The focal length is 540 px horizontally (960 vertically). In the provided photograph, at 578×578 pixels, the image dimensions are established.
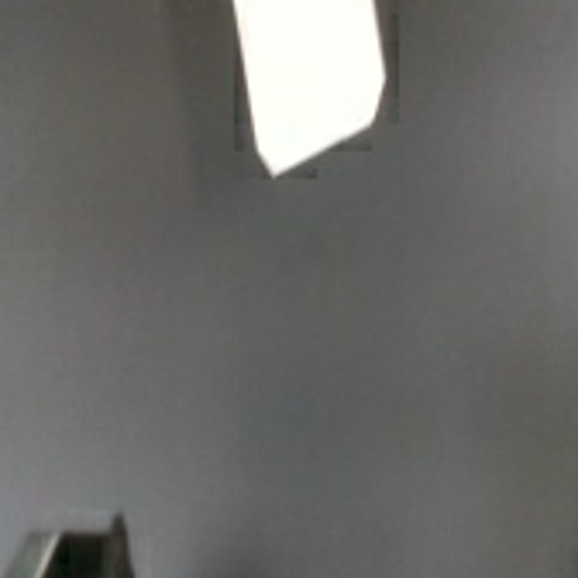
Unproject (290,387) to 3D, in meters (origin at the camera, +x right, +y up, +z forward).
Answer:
(0.001, -0.016, 0.158)

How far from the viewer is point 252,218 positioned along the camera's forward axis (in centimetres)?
15.7

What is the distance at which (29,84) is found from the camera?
0.530ft

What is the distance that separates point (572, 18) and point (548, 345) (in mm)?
52

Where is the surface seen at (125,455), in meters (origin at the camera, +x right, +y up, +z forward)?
(-0.047, -0.027, 0.162)

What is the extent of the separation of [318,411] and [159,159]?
6.1cm

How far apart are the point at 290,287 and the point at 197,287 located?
27 millimetres

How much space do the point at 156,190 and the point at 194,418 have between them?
0.127ft

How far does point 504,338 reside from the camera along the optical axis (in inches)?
5.96

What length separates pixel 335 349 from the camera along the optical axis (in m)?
0.156

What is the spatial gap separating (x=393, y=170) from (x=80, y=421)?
100 millimetres

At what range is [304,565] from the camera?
6.24 inches

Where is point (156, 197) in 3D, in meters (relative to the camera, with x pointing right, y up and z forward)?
(-0.038, 0.015, 0.159)

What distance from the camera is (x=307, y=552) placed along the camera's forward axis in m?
0.158

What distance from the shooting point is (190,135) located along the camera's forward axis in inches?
6.22

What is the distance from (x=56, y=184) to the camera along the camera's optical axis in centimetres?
16.2

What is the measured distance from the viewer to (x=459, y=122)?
151 mm
